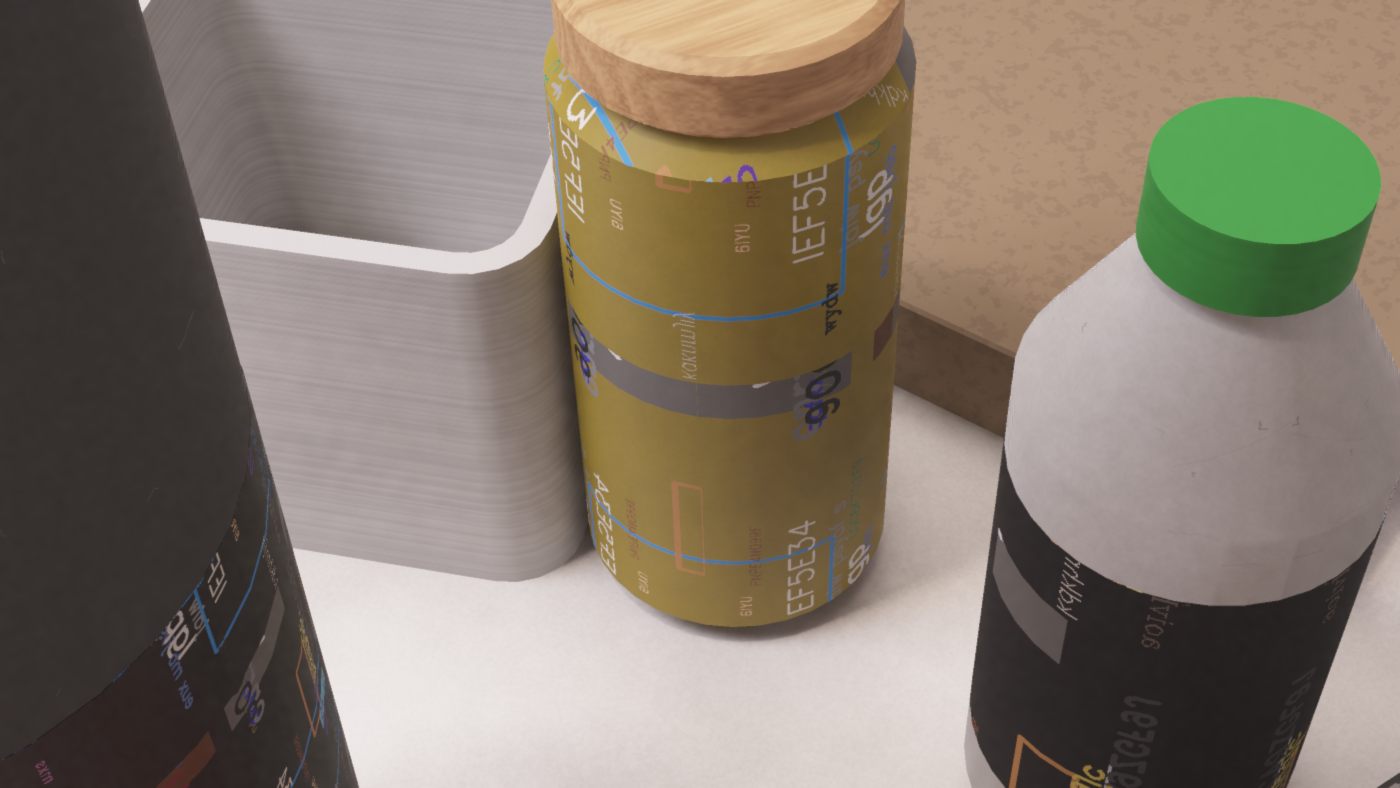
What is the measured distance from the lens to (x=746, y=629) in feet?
1.260

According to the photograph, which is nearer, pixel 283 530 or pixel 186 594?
pixel 186 594

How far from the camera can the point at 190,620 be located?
0.652 ft

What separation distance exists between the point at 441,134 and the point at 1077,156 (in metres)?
0.142

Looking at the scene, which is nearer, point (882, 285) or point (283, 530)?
point (283, 530)

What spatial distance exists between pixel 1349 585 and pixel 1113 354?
0.054 meters

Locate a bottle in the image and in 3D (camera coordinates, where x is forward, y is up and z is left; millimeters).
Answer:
(1191, 472), at (269, -11, -67)

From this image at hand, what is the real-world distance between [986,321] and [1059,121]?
0.225ft

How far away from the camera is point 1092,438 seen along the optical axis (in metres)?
0.276

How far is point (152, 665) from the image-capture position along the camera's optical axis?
19.5cm

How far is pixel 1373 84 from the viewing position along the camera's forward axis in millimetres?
455

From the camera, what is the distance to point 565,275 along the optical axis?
0.341m

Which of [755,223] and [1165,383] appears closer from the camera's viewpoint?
[1165,383]

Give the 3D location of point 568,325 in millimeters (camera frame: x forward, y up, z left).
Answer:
(362, 13, 24)

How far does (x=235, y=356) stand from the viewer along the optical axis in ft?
0.694

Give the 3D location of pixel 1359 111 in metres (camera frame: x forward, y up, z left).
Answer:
(0.448, 0.065, -0.151)

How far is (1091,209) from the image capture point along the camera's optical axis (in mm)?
427

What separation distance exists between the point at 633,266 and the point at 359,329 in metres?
0.060
